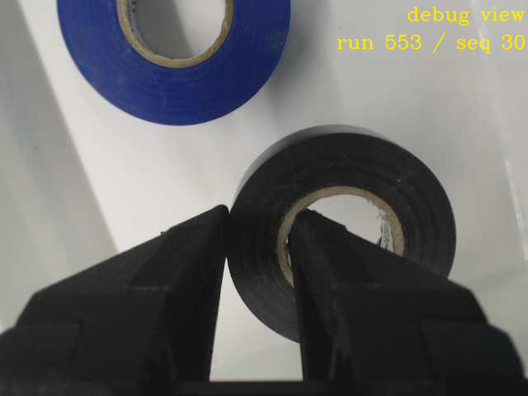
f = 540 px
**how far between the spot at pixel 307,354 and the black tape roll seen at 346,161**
5 cm

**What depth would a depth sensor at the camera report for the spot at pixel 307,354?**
13 cm

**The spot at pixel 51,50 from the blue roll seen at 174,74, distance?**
5 cm

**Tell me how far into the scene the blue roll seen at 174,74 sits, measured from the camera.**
18 cm

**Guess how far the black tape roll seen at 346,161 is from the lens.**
14 cm

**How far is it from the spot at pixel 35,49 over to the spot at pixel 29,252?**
7 cm

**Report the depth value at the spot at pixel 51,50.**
19 cm

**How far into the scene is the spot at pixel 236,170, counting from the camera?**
21 cm

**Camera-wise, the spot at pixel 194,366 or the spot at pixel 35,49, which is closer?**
The spot at pixel 194,366

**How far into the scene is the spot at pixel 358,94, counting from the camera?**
20 cm

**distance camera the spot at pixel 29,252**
19 cm

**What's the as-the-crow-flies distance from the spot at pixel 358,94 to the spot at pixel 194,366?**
12 cm

